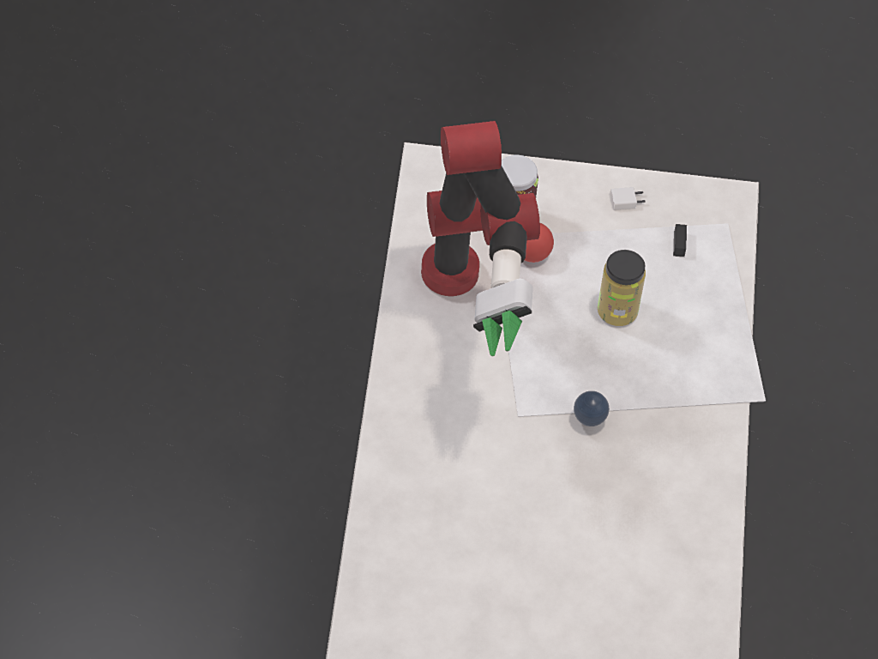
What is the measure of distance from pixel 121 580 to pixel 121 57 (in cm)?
125.1

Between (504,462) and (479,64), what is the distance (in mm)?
1529

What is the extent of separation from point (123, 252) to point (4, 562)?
2.376ft

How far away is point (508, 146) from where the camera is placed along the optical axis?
4951 millimetres

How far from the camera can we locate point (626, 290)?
12.524 feet

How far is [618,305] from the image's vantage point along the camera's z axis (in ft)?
12.64

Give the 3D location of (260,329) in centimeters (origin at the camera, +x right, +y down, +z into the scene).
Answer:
(-35.0, 0.1, 466.2)

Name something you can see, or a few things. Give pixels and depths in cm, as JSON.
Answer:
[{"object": "plug", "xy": [624, 198], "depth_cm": 403.9}, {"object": "block", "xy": [680, 240], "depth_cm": 398.3}]

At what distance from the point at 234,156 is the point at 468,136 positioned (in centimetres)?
143.8

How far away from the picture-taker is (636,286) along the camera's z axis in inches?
150.30

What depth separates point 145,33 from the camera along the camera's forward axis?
5082mm

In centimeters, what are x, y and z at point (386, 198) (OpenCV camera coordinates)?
(-10.7, -26.6, 485.9)

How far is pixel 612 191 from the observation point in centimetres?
404.6

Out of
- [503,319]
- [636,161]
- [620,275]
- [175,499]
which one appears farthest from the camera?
[636,161]

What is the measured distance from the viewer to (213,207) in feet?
15.84

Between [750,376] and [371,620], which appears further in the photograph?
[750,376]

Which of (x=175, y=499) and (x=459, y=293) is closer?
(x=459, y=293)

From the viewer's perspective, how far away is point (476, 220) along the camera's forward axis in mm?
3789
